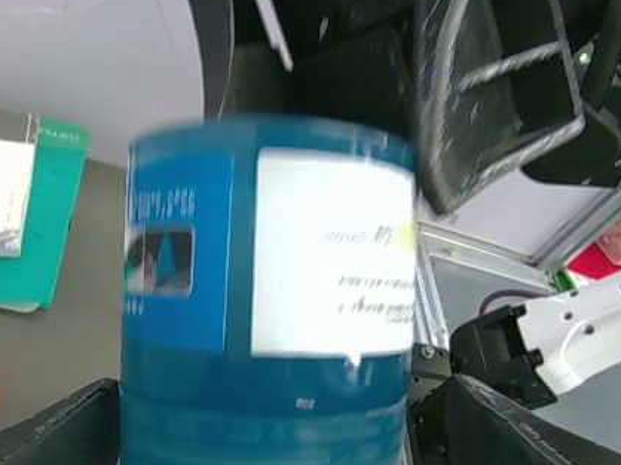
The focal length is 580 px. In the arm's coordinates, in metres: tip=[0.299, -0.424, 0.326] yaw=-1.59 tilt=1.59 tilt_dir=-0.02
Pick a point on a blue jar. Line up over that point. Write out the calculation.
Blue jar: at (268, 299)
Going straight down, the gripper lands at: (281, 390)
Error right in the picture: about -0.020 m
Error up in the picture: about -0.017 m (measured in the arm's xy plane; from this camera angle, the point appears above the landing spot)
Picture right, in the arm's axes = (cos(yaw), sin(yaw)) = (cos(-1.59), sin(-1.59)) = (-0.019, -1.000)
Picture up, in the arm's axes = (-sin(yaw), cos(yaw)) = (1.000, -0.019)
Move = error right * picture right + error up * picture up = -0.020 * (-0.019, -1.000) + (-0.017) * (1.000, -0.019) = (-0.017, 0.020) m
Target = tip + move = (0.299, -0.424) + (-0.017, 0.020) = (0.282, -0.404) m
Length of the move = sqrt((-0.017)^2 + 0.020^2) = 0.026 m
Lined up before moving (within 0.02 m)? 0.026 >= 0.02, so no
